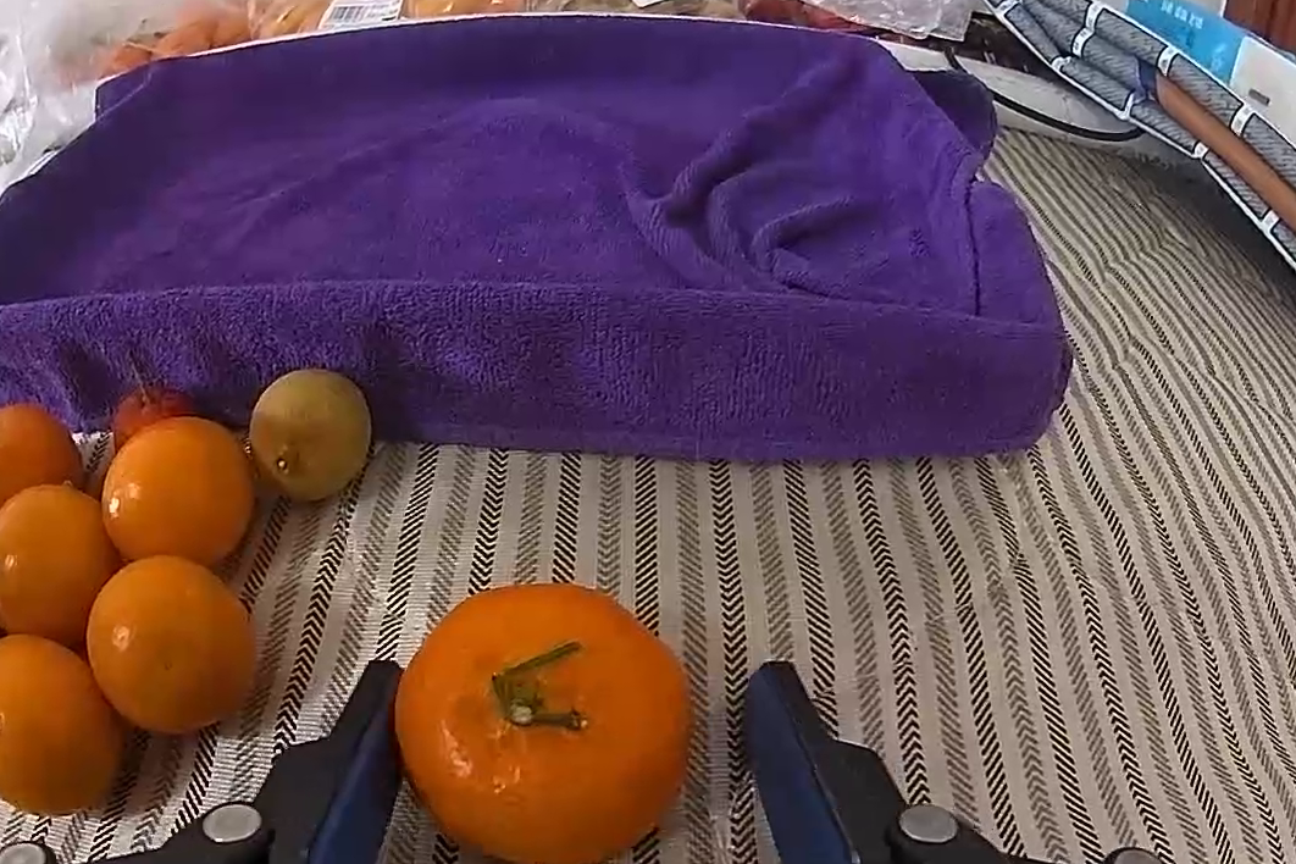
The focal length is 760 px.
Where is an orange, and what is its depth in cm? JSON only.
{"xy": [540, 712], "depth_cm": 9.2}
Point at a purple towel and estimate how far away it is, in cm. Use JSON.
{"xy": [553, 232], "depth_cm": 21.0}
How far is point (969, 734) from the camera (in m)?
0.118
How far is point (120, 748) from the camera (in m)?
0.111
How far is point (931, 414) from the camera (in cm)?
14.3
